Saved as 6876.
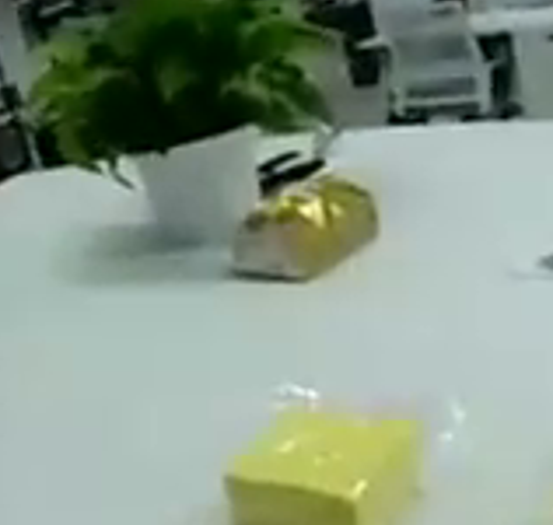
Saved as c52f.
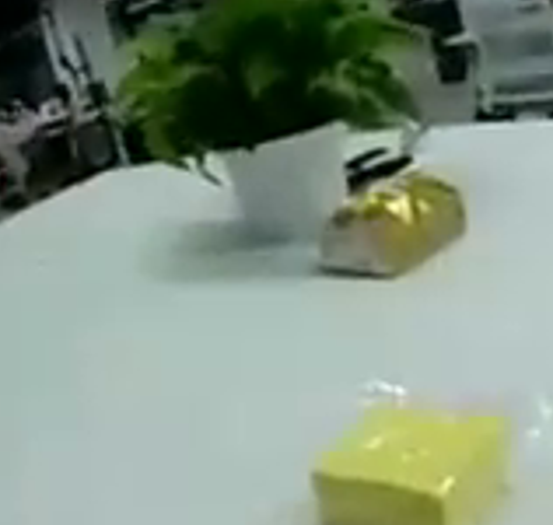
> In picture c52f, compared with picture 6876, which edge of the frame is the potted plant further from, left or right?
left
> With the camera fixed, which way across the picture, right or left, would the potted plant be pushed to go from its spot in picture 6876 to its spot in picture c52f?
right
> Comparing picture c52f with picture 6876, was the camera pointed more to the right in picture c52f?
no
